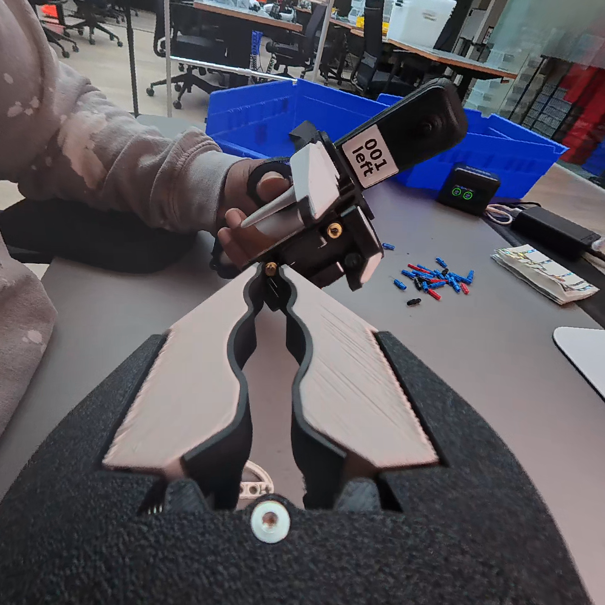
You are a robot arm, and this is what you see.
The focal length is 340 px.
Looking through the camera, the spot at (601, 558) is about 9 inches away.
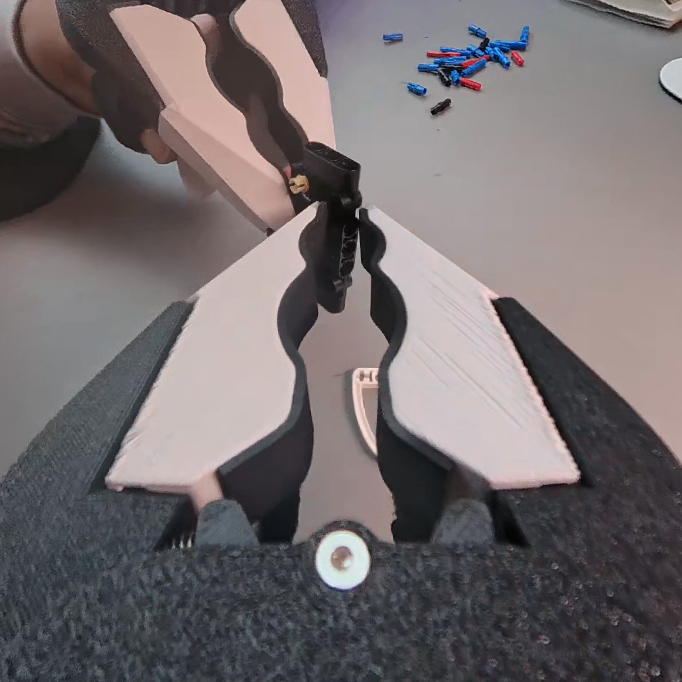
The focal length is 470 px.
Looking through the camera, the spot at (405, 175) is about 11 inches away.
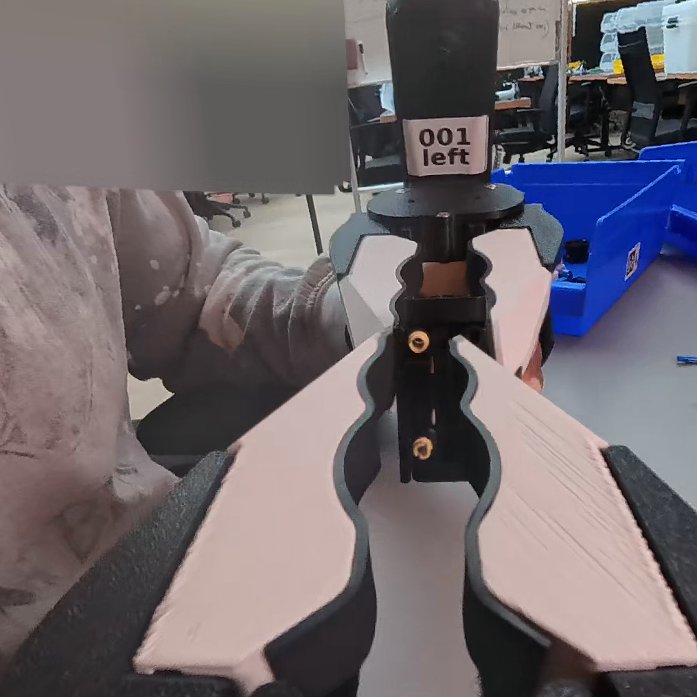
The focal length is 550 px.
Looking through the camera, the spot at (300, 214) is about 178 inches away.
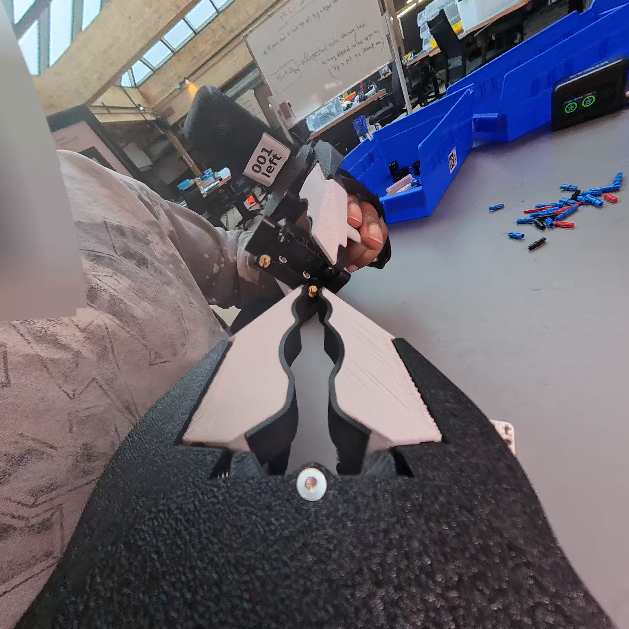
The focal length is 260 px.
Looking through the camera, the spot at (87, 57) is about 161 inches away.
